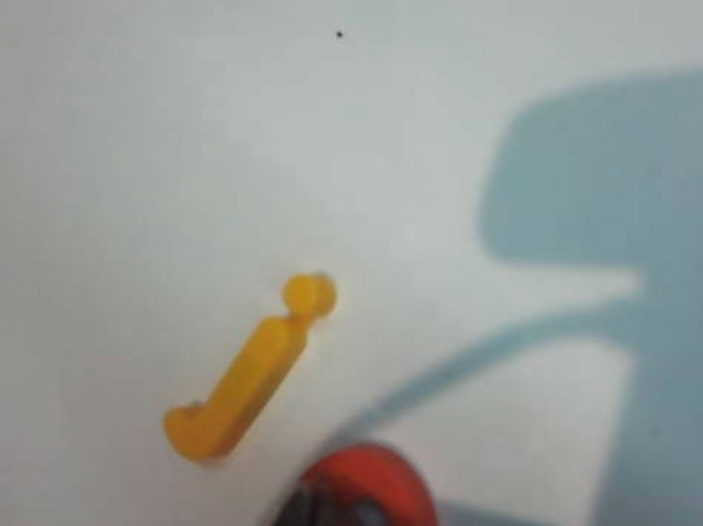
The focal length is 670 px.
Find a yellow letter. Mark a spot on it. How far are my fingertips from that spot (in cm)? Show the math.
Where the fingertips would meet: pixel (312, 507), depth ≈ 9.6 cm
Yellow letter: pixel (246, 373), depth ≈ 11.2 cm
Forward = object depth − fingertip depth = 11.2 − 9.6 = 1.6 cm
Right of the fingertips ≈ -1.3 cm
Down from the fingertips ≈ -1.6 cm
Total distance = √(forward² + right² + down²) = √(1.6² + (-1.3)² + (-1.6)²) = 2.6 cm
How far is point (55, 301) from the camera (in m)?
0.146
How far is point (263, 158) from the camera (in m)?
0.121
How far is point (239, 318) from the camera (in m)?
0.119
